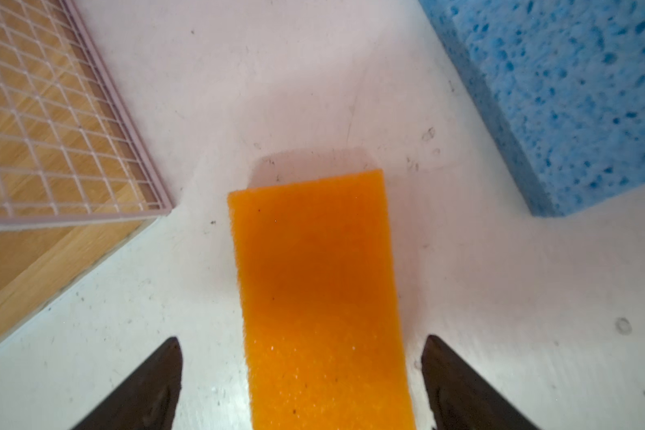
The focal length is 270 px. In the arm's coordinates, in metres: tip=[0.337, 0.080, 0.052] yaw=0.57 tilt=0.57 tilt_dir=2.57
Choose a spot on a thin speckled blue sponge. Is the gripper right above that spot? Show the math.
Thin speckled blue sponge: at (571, 35)
Going straight down, the gripper lands at: (306, 329)
Gap right in the picture ≈ 0.097 m
Gap up in the picture ≈ 0.104 m
Picture right, in the arm's axes = (cos(yaw), sin(yaw)) = (cos(0.57), sin(0.57)) = (0.842, 0.540)
Picture up, in the arm's axes = (-sin(yaw), cos(yaw)) = (-0.540, 0.842)
Move = gap right · picture right + gap up · picture up = 0.097 · (0.842, 0.540) + 0.104 · (-0.540, 0.842) = (0.026, 0.140) m
Goal = tip + move = (0.337, 0.080) + (0.026, 0.140) = (0.363, 0.220) m
Length of the move = √(0.026² + 0.140²) = 0.142 m
Lined up (within 0.02 m)? 0.142 ≥ 0.02, so no
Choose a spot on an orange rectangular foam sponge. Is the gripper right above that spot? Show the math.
Orange rectangular foam sponge: at (328, 383)
Going straight down, the gripper lands at: (306, 329)
Gap right in the picture ≈ 0.009 m
Gap up in the picture ≈ -0.020 m
Picture right, in the arm's axes = (cos(yaw), sin(yaw)) = (cos(0.57), sin(0.57)) = (0.842, 0.540)
Picture up, in the arm's axes = (-sin(yaw), cos(yaw)) = (-0.540, 0.842)
Move = gap right · picture right + gap up · picture up = 0.009 · (0.842, 0.540) + (-0.020) · (-0.540, 0.842) = (0.018, -0.012) m
Goal = tip + move = (0.337, 0.080) + (0.018, -0.012) = (0.355, 0.068) m
Length of the move = √(0.018² + (-0.012)²) = 0.022 m
Lined up (within 0.02 m)? 0.022 ≥ 0.02, so no
